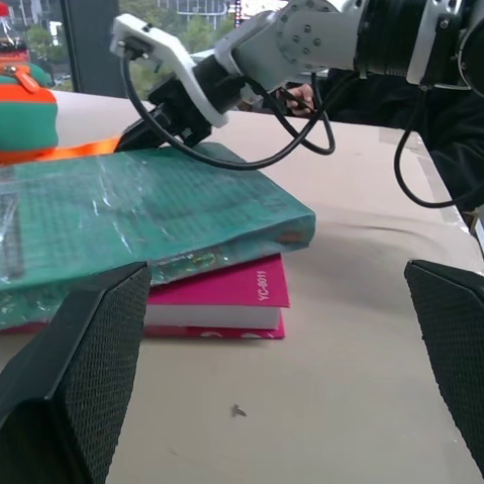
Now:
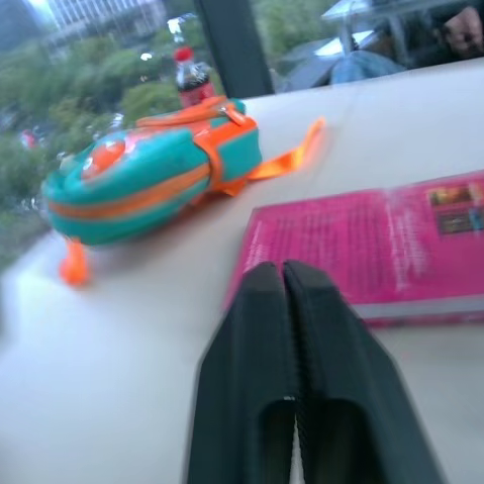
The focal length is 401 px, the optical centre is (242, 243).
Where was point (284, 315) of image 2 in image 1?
on the gripper
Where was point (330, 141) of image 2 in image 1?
hidden
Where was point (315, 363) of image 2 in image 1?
on the gripper
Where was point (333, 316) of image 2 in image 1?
on the gripper
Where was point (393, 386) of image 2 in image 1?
on the gripper
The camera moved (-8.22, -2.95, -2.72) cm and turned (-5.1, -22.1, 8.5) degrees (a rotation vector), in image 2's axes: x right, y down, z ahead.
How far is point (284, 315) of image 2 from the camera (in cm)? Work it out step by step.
Same point in image 1: it moves with the camera, so can't triangulate
Depth ~ 7.2 cm
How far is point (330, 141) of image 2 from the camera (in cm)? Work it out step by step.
Same point in image 1: hidden, so can't triangulate
Depth ~ 50.9 cm
